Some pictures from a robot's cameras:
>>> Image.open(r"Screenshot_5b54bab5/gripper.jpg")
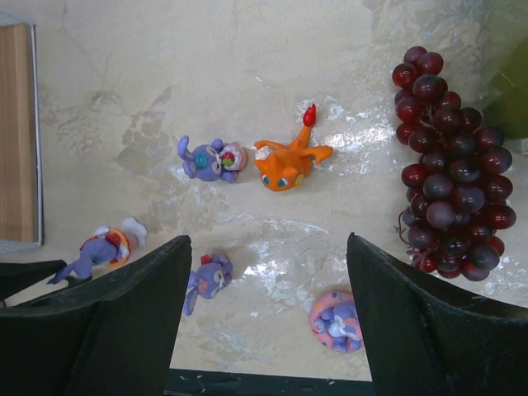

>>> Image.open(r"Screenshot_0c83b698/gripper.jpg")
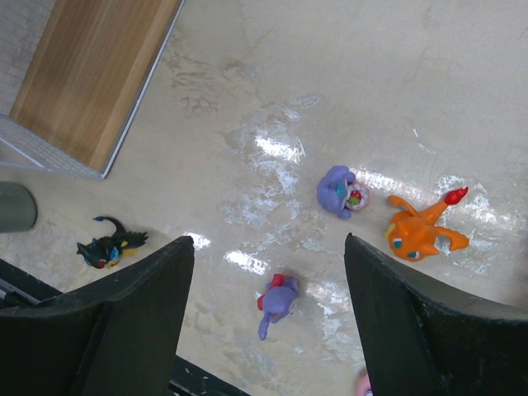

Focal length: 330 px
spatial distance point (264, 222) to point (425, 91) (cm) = 21
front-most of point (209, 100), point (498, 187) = point (498, 187)
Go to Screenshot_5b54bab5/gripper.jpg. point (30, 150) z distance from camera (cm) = 43
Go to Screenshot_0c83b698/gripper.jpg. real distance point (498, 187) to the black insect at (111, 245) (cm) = 40
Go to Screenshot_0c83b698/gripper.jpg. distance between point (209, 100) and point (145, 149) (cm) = 10
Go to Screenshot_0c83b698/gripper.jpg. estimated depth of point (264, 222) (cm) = 36
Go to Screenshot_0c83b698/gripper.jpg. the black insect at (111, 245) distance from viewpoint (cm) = 37
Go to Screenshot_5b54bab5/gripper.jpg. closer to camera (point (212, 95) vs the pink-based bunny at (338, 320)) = pink-based bunny at (338, 320)
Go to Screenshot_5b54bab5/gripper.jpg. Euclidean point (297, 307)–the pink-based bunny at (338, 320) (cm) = 6
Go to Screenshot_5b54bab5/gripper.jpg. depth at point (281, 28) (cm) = 33
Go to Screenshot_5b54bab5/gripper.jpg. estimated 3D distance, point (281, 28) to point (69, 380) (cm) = 34
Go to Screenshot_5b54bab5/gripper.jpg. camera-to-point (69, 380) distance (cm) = 6
